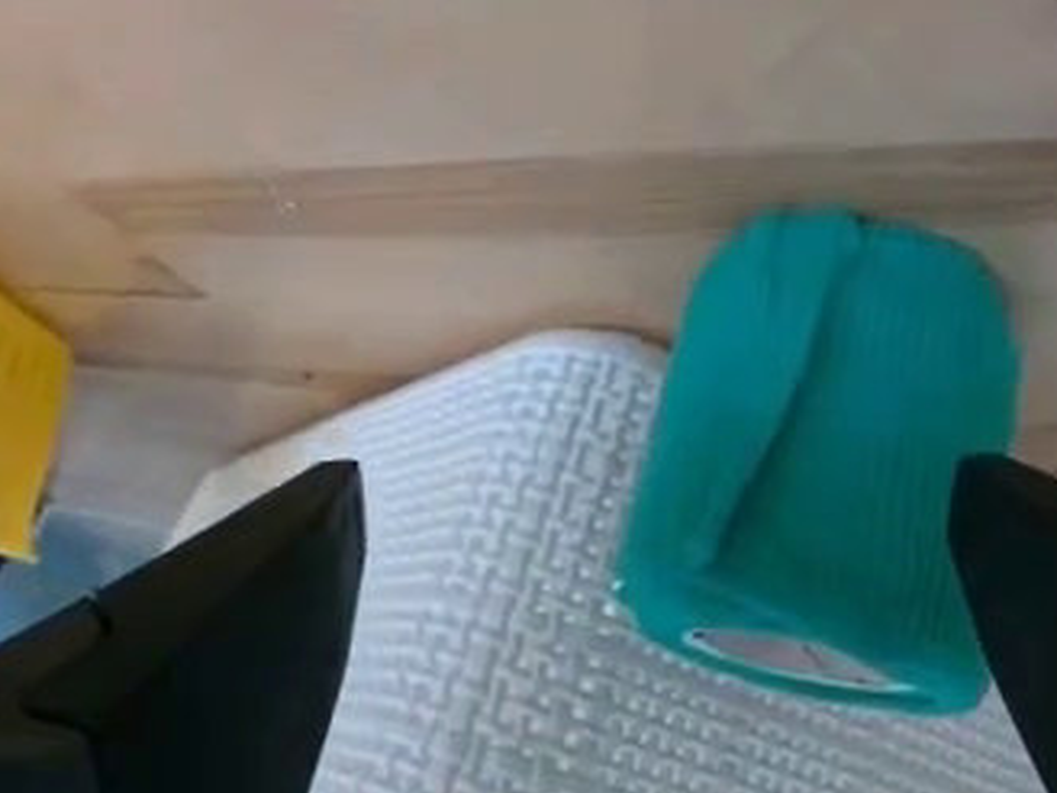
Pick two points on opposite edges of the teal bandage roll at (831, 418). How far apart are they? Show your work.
True size ~ 6.4 cm
Endpoints: (794, 691), (858, 222)
Size in the image = sqrt((858 - 794)**2 + (691 - 222)**2) = 473 px
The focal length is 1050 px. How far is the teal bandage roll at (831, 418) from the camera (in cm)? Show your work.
Depth = focal length * true size / size in the image = 1050 * 6.4 / 473 = 14.2 cm
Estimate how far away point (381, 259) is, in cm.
18.8
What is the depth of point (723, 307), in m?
0.141
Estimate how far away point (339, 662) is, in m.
0.096
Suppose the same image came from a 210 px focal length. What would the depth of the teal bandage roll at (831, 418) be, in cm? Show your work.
Depth = focal length * true size / size in the image = 210 * 6.4 / 473 = 2.8 cm
